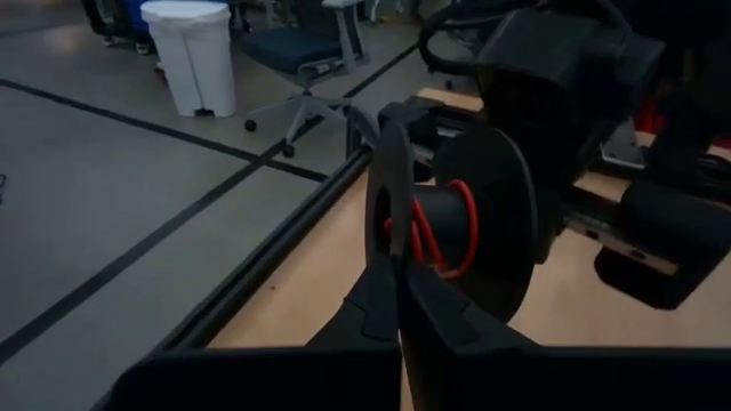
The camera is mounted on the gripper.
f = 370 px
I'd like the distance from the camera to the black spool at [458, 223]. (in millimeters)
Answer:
129
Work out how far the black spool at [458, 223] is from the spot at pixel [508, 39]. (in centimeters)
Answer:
9.8
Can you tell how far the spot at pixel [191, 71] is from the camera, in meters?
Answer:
2.153
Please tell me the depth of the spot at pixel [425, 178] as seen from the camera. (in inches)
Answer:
10.3
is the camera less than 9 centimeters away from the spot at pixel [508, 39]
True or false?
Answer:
false
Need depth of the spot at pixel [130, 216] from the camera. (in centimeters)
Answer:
155.6
